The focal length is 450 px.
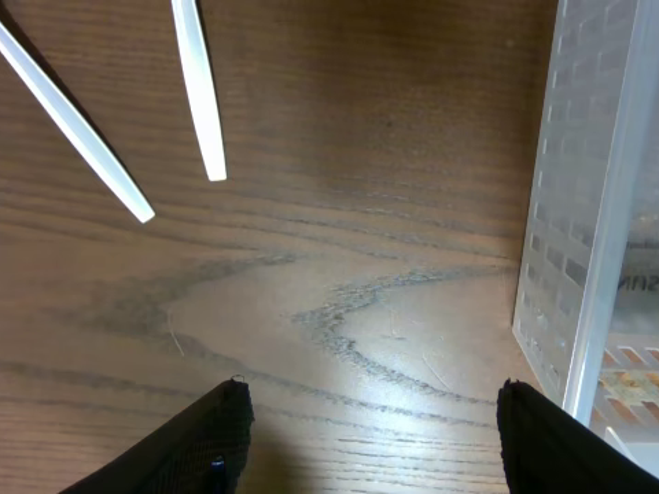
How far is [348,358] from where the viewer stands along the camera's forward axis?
222 mm

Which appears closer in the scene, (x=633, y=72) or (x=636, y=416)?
(x=633, y=72)

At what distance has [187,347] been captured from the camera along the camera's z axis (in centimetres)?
22.7

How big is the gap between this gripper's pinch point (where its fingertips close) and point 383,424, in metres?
0.149

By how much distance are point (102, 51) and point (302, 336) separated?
15.3cm

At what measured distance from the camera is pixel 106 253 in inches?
8.56

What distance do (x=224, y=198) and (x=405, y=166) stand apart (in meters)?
0.083

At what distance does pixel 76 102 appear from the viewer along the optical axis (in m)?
0.201

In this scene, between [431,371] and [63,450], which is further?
[63,450]

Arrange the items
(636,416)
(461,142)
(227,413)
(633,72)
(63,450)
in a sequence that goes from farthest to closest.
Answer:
(63,450) → (461,142) → (636,416) → (633,72) → (227,413)

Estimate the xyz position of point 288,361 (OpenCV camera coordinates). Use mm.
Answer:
(-20, 57, 225)

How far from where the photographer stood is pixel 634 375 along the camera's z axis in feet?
0.577

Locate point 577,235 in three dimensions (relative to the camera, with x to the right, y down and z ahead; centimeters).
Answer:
(8.2, -0.4, 14.0)

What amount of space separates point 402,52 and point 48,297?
0.656 ft

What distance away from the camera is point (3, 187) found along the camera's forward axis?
0.699ft

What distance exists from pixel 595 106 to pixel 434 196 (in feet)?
0.254

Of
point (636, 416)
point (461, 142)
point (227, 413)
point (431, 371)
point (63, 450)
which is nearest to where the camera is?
point (227, 413)

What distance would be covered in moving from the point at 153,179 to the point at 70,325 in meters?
0.086

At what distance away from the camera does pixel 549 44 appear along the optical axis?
180 mm

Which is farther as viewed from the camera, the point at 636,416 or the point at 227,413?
the point at 636,416

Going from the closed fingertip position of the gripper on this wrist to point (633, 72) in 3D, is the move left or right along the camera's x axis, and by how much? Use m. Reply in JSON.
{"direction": "right", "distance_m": 0.071}

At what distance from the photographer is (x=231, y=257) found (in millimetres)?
213

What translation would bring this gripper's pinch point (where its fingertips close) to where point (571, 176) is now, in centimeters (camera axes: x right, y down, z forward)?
(8.0, -6.0, 5.8)

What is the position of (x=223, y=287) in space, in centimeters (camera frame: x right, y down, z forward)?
(-5.0, 1.9, 21.7)

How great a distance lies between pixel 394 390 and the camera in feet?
0.737

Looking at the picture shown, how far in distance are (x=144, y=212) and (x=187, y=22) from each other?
0.275 ft

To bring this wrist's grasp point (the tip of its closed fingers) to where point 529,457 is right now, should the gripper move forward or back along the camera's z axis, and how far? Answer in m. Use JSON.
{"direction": "back", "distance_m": 0.021}
